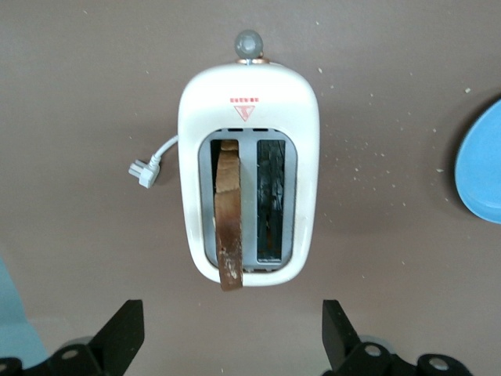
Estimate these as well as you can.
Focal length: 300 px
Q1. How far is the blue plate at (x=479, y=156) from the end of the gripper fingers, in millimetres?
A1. Around 429 mm

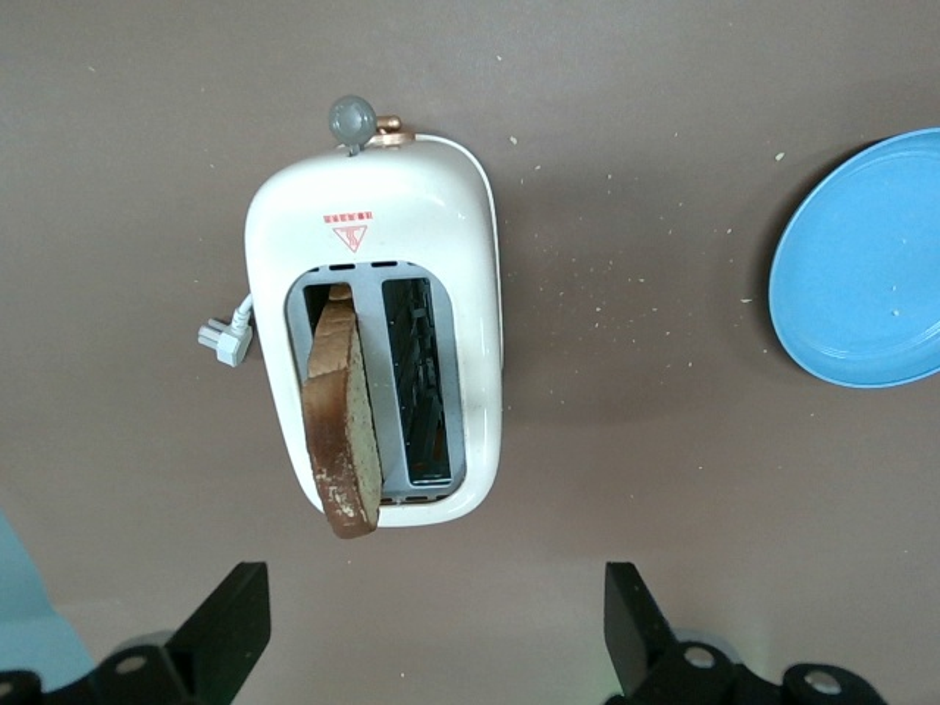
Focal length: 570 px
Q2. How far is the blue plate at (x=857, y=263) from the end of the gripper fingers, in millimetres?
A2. Around 437 mm

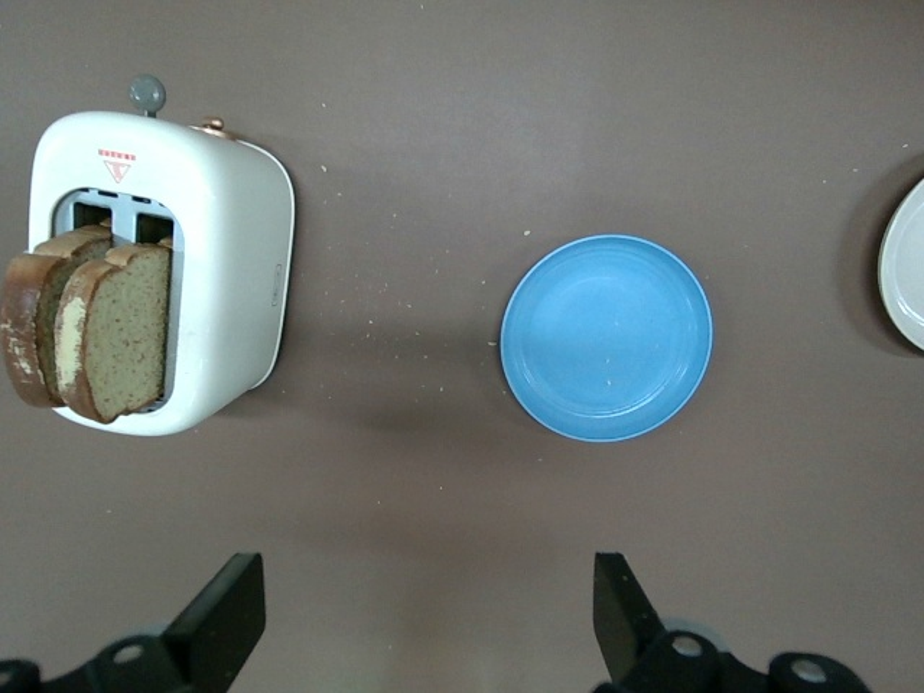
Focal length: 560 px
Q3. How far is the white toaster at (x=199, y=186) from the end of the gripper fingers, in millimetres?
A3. Around 310 mm

